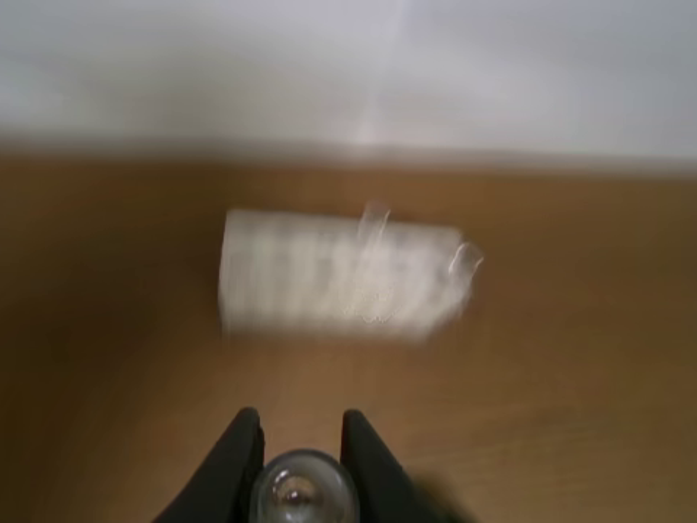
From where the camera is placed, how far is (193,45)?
33.7 cm

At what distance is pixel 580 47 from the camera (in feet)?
1.232

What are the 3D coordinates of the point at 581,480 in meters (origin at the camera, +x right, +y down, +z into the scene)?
(0.198, 0.187, 0.421)

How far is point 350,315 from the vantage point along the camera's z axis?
0.365 m

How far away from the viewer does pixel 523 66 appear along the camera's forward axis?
1.275ft

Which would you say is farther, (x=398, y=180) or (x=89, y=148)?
(x=398, y=180)

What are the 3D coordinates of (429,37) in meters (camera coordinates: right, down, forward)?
(0.058, -0.166, 0.354)

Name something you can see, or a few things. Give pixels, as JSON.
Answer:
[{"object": "test tube", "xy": [298, 491]}, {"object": "rack", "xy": [339, 273]}]

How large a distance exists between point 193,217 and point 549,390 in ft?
1.229

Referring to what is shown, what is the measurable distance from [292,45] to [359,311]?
0.205 metres

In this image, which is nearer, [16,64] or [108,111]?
[16,64]

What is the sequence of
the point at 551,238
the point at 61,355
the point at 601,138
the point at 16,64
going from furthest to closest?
the point at 551,238 → the point at 601,138 → the point at 61,355 → the point at 16,64

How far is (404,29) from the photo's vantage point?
346 millimetres

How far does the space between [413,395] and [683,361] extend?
0.912ft

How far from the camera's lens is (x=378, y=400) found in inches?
16.38

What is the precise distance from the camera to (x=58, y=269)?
0.408 meters

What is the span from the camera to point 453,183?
1.752 feet

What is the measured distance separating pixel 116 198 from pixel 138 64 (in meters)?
0.152
